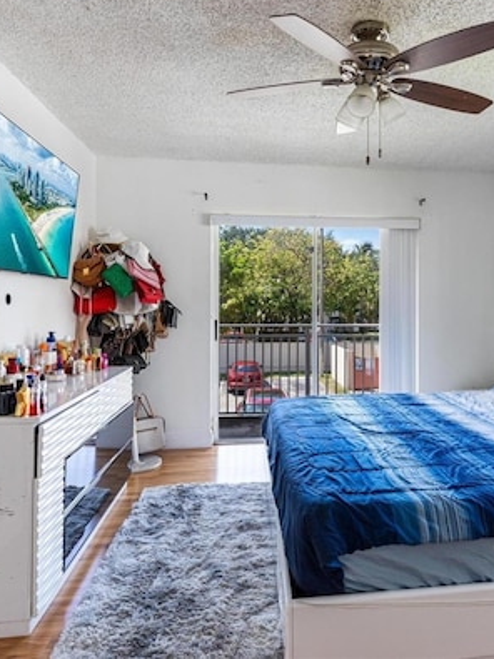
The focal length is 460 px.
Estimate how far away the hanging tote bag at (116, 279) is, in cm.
351.2
